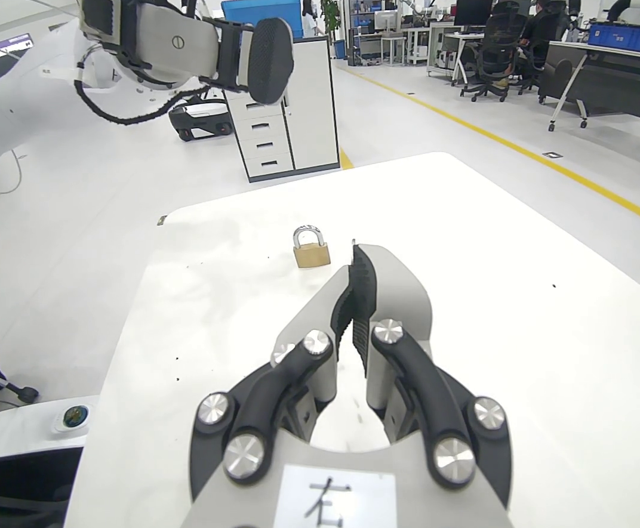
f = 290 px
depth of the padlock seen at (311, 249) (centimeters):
37.6
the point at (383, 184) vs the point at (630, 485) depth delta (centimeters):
36.3
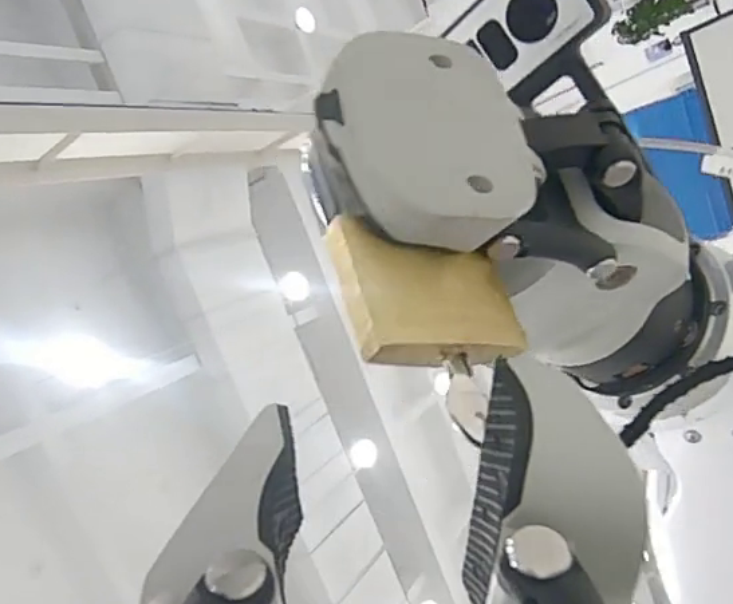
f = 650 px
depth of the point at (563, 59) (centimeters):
24.1
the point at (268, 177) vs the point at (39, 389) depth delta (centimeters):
178.1
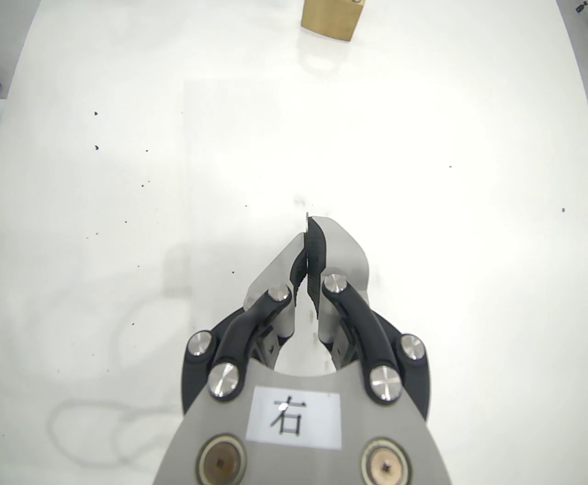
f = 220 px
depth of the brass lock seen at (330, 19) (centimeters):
16.9
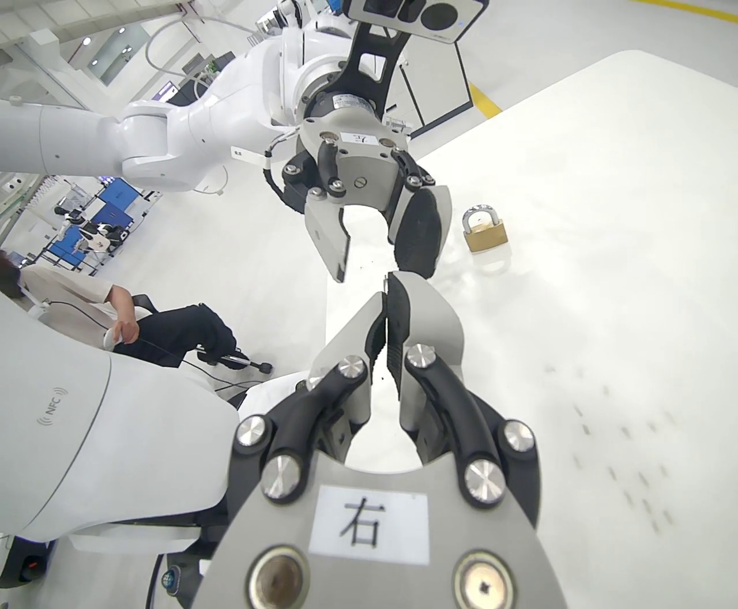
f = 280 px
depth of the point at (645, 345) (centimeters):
20.1
